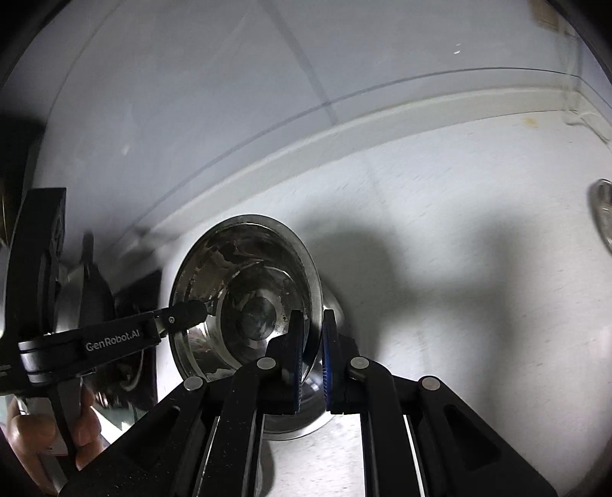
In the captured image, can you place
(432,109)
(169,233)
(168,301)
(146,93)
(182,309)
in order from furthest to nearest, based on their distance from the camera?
(169,233) > (168,301) > (432,109) > (146,93) > (182,309)

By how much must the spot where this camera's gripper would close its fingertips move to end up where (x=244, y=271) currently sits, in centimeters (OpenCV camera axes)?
(-4.8, -2.6, 4.5)

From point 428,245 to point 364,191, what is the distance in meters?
0.105

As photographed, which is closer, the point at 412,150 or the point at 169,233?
the point at 412,150

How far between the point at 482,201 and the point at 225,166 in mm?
390

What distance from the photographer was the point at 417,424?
5.4 centimetres

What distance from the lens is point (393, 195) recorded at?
9.97 inches

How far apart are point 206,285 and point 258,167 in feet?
0.864

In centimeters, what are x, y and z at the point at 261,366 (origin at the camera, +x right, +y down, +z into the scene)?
(-1.6, 3.7, 7.4)

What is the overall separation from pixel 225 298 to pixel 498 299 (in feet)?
0.801

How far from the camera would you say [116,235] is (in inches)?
17.36

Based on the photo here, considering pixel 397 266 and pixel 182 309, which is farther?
pixel 397 266

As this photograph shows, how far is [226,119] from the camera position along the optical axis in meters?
0.295

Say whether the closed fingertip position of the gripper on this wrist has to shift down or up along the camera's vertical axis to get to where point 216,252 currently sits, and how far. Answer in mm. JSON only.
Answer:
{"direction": "up", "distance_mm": 41}

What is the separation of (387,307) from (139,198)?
489 millimetres

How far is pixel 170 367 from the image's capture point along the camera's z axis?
0.972 feet

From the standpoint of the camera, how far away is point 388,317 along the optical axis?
20.5 centimetres

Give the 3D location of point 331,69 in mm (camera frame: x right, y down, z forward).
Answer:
(34, -255, 240)

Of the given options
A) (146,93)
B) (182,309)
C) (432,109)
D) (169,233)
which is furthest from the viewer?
(169,233)

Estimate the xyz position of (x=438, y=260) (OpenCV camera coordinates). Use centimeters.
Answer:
(12.9, 0.2, 20.4)

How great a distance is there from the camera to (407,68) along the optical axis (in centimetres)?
23.0

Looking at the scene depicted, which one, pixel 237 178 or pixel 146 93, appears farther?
pixel 237 178

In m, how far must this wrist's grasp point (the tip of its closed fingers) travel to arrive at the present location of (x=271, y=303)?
0.045

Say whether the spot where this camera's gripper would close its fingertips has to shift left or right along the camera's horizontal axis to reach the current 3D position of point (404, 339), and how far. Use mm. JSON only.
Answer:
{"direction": "right", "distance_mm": 87}

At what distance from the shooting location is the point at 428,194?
0.769ft

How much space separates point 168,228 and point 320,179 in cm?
32.8

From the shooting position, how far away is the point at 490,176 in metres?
0.205
